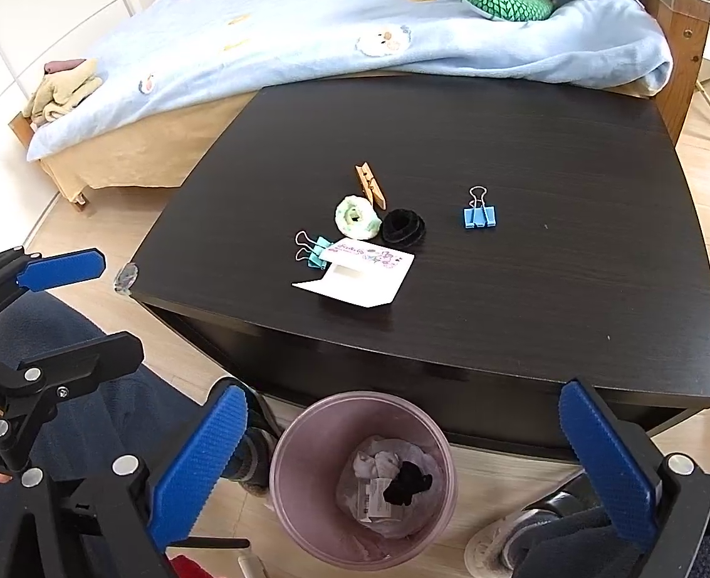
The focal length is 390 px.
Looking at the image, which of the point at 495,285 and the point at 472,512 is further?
the point at 472,512

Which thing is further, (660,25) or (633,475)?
(660,25)

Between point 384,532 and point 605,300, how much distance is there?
45.5cm

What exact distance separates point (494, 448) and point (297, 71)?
655mm

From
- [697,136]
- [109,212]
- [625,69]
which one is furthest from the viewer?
[109,212]

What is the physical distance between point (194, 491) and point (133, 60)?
144.2cm

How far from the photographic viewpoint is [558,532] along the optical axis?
17.5cm

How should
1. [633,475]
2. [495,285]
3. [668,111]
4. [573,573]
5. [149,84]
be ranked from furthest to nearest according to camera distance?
[149,84], [668,111], [495,285], [573,573], [633,475]

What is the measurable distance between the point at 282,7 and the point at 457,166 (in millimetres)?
832

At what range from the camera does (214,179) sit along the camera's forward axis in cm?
44.6

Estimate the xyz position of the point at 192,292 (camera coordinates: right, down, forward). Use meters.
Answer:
(-0.157, 0.004, 0.351)

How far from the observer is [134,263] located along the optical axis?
402mm

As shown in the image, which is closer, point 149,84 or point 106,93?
point 149,84

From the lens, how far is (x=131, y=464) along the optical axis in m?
0.071

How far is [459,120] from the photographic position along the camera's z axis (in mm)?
392

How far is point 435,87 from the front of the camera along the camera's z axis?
446 mm

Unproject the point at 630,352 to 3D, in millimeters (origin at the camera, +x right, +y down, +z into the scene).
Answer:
(188, 46, 214)

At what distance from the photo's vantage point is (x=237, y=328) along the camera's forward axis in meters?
0.338

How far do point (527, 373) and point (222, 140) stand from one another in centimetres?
48.2

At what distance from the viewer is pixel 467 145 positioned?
0.365 meters

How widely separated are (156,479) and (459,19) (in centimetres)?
59.9

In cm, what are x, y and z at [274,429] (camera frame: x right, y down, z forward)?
(-14.6, 24.5, 63.7)

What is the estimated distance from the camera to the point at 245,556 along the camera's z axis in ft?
1.709
